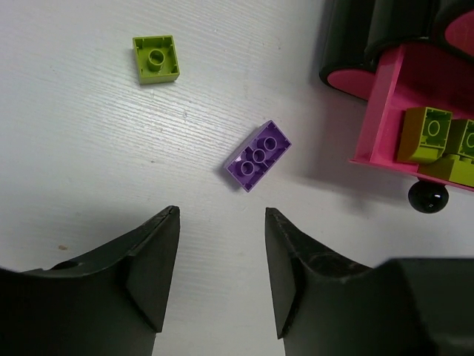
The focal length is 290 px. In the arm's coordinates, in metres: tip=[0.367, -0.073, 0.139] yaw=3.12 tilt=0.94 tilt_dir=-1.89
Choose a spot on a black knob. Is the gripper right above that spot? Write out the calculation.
Black knob: at (428, 196)
Going straight down, the gripper lands at: (175, 199)
Offset right in the picture ≈ 0.201 m
Offset up in the picture ≈ 0.003 m
Picture right, in the arm's axes = (cos(yaw), sin(yaw)) = (cos(3.12), sin(3.12)) = (-1.000, 0.022)
Picture up, in the arm's axes = (-sin(yaw), cos(yaw)) = (-0.022, -1.000)
Move = offset right * picture right + offset up * picture up = 0.201 * (-1.000, 0.022) + 0.003 * (-0.022, -1.000) = (-0.201, 0.001) m
New position = tip + move = (0.367, -0.073) + (-0.201, 0.001) = (0.166, -0.072) m
Distance to move = sqrt((-0.201)^2 + 0.001^2) = 0.201 m
Lined up (within 0.02 m)? 0.201 >= 0.02, so no
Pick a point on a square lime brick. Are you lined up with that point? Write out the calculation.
Square lime brick: at (155, 53)
Going straight down, the gripper lands at: (175, 199)
Offset right in the picture ≈ -0.021 m
Offset up in the picture ≈ 0.121 m
Picture right, in the arm's axes = (cos(yaw), sin(yaw)) = (cos(3.12), sin(3.12)) = (-1.000, 0.022)
Picture up, in the arm's axes = (-sin(yaw), cos(yaw)) = (-0.022, -1.000)
Move = offset right * picture right + offset up * picture up = -0.021 * (-1.000, 0.022) + 0.121 * (-0.022, -1.000) = (0.018, -0.121) m
New position = tip + move = (0.367, -0.073) + (0.018, -0.121) = (0.385, -0.194) m
Distance to move = sqrt(0.018^2 + (-0.121)^2) = 0.122 m
Lined up (within 0.02 m)? 0.122 >= 0.02, so no
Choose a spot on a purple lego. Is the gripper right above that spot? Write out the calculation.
Purple lego: at (257, 155)
Going straight down, the gripper lands at: (175, 199)
Offset right in the picture ≈ 0.074 m
Offset up in the picture ≈ 0.041 m
Picture right, in the arm's axes = (cos(yaw), sin(yaw)) = (cos(3.12), sin(3.12)) = (-1.000, 0.022)
Picture up, in the arm's axes = (-sin(yaw), cos(yaw)) = (-0.022, -1.000)
Move = offset right * picture right + offset up * picture up = 0.074 * (-1.000, 0.022) + 0.041 * (-0.022, -1.000) = (-0.075, -0.039) m
New position = tip + move = (0.367, -0.073) + (-0.075, -0.039) = (0.292, -0.112) m
Distance to move = sqrt((-0.075)^2 + (-0.039)^2) = 0.085 m
Lined up (within 0.02 m)? 0.085 >= 0.02, so no
